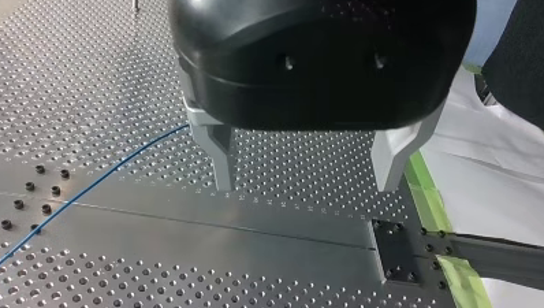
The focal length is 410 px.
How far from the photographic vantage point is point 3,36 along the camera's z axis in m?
0.727

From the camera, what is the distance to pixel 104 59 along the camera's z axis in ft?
2.446

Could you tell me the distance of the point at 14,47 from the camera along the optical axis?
0.710 metres

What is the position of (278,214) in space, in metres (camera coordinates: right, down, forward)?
(0.008, 0.082, 0.565)

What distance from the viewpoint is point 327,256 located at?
0.531 m

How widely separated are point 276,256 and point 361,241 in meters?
0.128

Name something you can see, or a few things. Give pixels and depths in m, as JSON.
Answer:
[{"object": "table", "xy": [186, 271], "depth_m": 0.467}]

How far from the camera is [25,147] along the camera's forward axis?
0.549 m

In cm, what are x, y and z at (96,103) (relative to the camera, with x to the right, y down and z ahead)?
(-27.3, -7.8, 65.2)

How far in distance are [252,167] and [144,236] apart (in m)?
0.196

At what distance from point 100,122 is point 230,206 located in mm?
238

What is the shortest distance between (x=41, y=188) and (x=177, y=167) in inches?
6.58

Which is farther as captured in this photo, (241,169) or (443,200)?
(443,200)

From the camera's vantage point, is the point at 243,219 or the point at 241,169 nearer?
the point at 243,219

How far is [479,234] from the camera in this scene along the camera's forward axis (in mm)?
635

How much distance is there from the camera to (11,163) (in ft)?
1.716

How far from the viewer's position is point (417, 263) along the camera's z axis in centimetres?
55.6

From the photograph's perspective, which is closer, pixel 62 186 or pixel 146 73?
pixel 62 186
